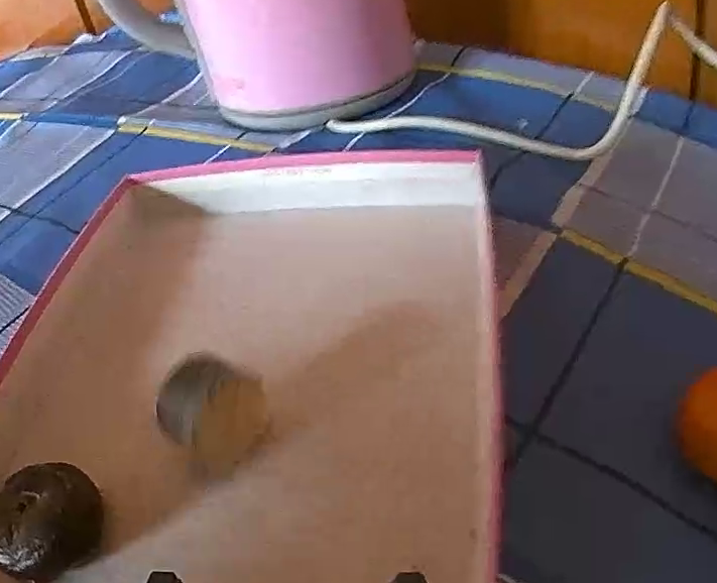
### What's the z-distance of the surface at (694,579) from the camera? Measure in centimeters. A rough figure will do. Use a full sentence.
The range from the camera to the surface at (694,579) is 16 centimeters.

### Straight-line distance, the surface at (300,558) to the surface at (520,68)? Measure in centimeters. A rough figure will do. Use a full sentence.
The actual distance between the surface at (300,558) and the surface at (520,68) is close to 38 centimeters.

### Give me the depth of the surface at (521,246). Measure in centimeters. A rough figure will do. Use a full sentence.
The surface at (521,246) sits 28 centimeters from the camera.

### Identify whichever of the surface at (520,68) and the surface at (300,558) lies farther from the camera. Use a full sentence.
Of the surface at (520,68) and the surface at (300,558), the one sitting further away is the surface at (520,68).

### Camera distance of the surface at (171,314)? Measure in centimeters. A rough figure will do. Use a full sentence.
The distance from the camera to the surface at (171,314) comes out to 26 centimeters.

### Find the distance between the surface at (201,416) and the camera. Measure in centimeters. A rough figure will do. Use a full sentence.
In this image, the depth of the surface at (201,416) is roughly 19 centimeters.

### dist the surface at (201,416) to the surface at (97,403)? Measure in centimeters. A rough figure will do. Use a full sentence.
The 3D distance between the surface at (201,416) and the surface at (97,403) comes to 7 centimeters.

